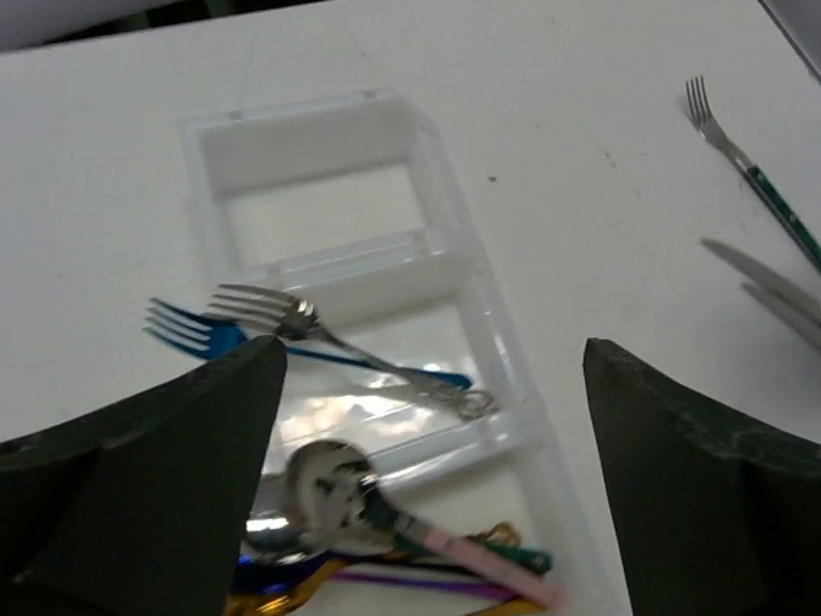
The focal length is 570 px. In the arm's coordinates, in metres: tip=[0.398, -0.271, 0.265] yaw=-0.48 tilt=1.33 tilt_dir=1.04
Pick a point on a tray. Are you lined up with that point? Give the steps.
Tray: at (329, 202)
Going straight down, the gripper lands at: (379, 451)
Gap right in the picture ~ -0.045 m
Gap up in the picture ~ 0.195 m
Picture right, in the arm's axes = (cos(yaw), sin(yaw)) = (cos(-0.48), sin(-0.48)) = (0.887, -0.462)
Picture up, in the arm's axes = (-sin(yaw), cos(yaw)) = (0.462, 0.887)
Move = gap right * picture right + gap up * picture up = -0.045 * (0.887, -0.462) + 0.195 * (0.462, 0.887) = (0.050, 0.194) m
New position = tip + move = (0.398, -0.271) + (0.050, 0.194) = (0.448, -0.077) m
Distance to move = sqrt(0.050**2 + 0.194**2) = 0.200 m
Lined up (within 0.02 m)? 0.200 >= 0.02, so no
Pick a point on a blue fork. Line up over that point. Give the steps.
Blue fork: at (204, 338)
Going straight down, the gripper lands at: (379, 451)
Gap right in the picture ~ -0.096 m
Gap up in the picture ~ 0.052 m
Picture right, in the arm's axes = (cos(yaw), sin(yaw)) = (cos(-0.48), sin(-0.48)) = (0.887, -0.462)
Picture up, in the arm's axes = (-sin(yaw), cos(yaw)) = (0.462, 0.887)
Move = gap right * picture right + gap up * picture up = -0.096 * (0.887, -0.462) + 0.052 * (0.462, 0.887) = (-0.061, 0.090) m
New position = tip + move = (0.398, -0.271) + (-0.061, 0.090) = (0.337, -0.181) m
Distance to move = sqrt((-0.061)**2 + 0.090**2) = 0.109 m
Lined up already (within 0.02 m)? 0.109 >= 0.02, so no
